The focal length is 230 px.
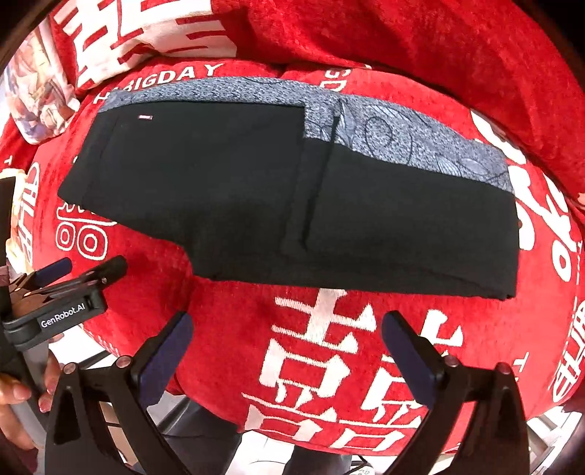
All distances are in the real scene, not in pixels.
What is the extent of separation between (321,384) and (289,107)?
27.7 centimetres

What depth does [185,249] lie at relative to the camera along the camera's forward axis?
20.3 centimetres

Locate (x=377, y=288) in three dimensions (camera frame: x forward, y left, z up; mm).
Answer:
(174, -75, -32)

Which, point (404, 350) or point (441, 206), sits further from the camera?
point (441, 206)

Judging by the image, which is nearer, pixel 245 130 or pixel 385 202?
pixel 385 202

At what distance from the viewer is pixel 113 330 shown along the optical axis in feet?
0.758

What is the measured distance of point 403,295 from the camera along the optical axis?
0.181 m

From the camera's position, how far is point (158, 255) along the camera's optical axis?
225mm

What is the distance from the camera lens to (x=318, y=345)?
187 mm

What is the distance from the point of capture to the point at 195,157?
202mm

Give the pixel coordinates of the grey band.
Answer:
(402,135)

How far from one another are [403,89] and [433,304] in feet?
0.819

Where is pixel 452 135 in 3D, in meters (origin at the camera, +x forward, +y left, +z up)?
(0.160, -0.168, 0.115)

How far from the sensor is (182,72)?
0.774 ft

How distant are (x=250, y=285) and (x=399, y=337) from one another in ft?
0.467

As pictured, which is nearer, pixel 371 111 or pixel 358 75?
pixel 371 111

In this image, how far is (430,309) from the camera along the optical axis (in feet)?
0.579

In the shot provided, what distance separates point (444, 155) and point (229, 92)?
0.223 meters
